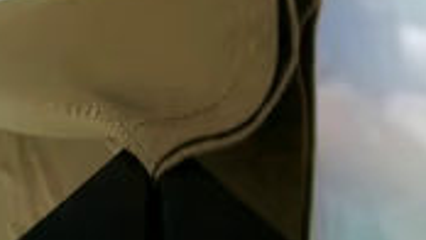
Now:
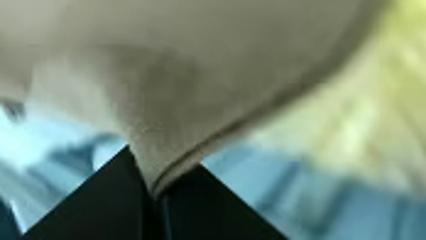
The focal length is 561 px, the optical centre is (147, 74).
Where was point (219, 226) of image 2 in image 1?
on the gripper
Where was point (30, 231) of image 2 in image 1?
on the gripper
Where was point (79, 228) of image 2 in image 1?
on the gripper
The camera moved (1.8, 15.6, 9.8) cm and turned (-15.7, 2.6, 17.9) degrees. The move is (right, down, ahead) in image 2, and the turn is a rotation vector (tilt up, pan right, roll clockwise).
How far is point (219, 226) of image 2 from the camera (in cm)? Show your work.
Same point in image 1: it moves with the camera, so can't triangulate
Depth: about 12.8 cm
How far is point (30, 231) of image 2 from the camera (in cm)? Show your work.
Same point in image 1: it moves with the camera, so can't triangulate
Depth: about 12.9 cm
